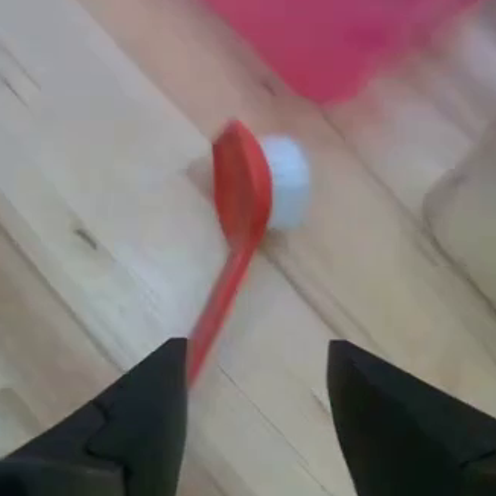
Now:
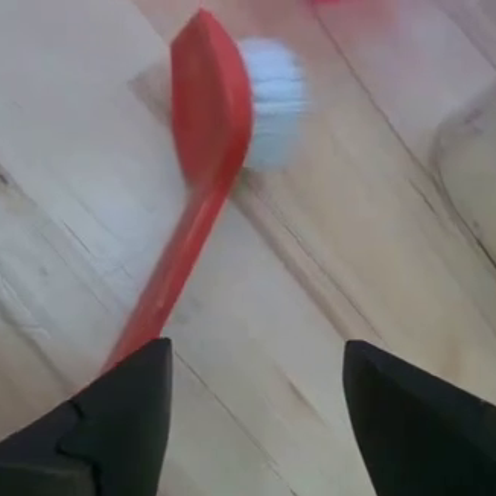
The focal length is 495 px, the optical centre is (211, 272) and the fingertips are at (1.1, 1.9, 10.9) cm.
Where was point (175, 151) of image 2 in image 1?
[217, 218]
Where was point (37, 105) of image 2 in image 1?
[116, 190]
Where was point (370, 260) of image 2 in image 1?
[376, 297]
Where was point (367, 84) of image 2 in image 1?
[366, 161]
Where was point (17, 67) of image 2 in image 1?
[102, 165]
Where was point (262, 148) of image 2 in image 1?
[282, 214]
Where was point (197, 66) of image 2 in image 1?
[231, 157]
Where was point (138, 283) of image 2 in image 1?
[192, 316]
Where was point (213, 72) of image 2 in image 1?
[242, 162]
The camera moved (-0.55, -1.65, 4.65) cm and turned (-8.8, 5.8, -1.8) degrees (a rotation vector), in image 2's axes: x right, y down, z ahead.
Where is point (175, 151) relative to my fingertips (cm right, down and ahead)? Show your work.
Match in image 1: (217, 218)
Lens distortion: small, but the point shifts too little to triangulate reliably
Estimated depth ≈ 16.3 cm
Right of the camera = (x − centre x) × depth / focal length = (175 − 211) × 16.3 / 495 = -1.2 cm
Down from the camera = (y − centre y) × depth / focal length = (151 − 272) × 16.3 / 495 = -4.0 cm
Offset = (right, down, depth) − fingertips = (-1.2, -4.0, 16.3) − (1.1, 1.9, 10.9) = (-2.3, -5.9, 5.4) cm
Is that point where the fingertips would close? no
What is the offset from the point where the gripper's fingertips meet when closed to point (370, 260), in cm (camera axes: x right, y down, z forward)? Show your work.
Match in image 1: (376, 297)
Lens distortion: small
With the camera's turn undone = (376, 297) rotated by (8.8, -5.8, 1.8) degrees = (323, 225)
Parallax in x = 323 − 370 = -47 px
Pixels from centre = 323 − 211 = 112 px
Depth = (focal length × move right − pixels from centre × move ahead) / parallax = (495 × (-0.55) − 112 × 4.65) / (-47) = (-272.25 − 520.8) / (-47) = -793.05 / (-47) = 16.9 cm
Right of the camera = (x − centre x) × depth / focal length = (370 − 211) × 16.9 / 495 = 5.4 cm
Down from the camera = (y − centre y) × depth / focal length = (260 − 272) × 16.9 / 495 = -0.4 cm
Offset = (right, down, depth) − fingertips = (5.4, -0.4, 16.9) − (1.1, 1.9, 10.9) = (4.3, -2.3, 6.0) cm
Is that point where the fingertips would close? no
